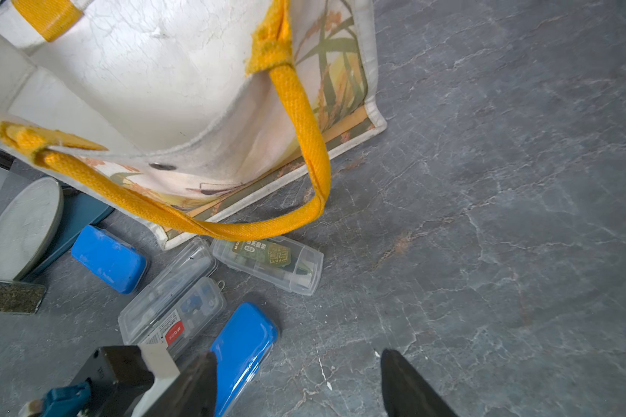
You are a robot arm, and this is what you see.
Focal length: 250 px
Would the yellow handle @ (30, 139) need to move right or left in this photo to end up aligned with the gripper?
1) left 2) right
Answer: 2
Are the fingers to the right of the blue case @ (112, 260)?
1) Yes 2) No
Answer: 1
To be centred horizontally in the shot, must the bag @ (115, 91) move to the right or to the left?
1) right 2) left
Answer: 1
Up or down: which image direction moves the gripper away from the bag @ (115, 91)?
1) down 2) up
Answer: 1
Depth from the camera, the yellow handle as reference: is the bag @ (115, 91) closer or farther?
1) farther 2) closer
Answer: 1
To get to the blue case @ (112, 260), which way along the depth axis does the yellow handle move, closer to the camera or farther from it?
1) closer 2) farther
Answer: 2
